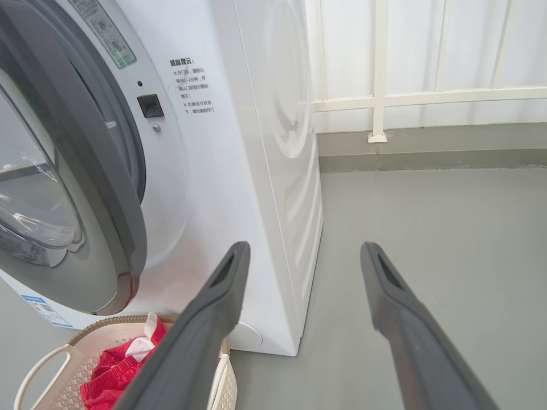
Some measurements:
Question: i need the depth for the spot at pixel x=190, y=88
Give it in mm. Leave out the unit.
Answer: 258

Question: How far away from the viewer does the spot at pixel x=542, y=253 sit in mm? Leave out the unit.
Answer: 576

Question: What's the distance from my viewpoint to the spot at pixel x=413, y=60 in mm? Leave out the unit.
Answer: 944

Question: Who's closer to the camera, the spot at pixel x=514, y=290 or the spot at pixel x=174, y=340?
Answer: spot at pixel x=174, y=340

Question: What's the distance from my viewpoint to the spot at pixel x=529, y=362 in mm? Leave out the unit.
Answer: 413

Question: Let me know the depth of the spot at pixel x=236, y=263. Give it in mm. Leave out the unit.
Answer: 85

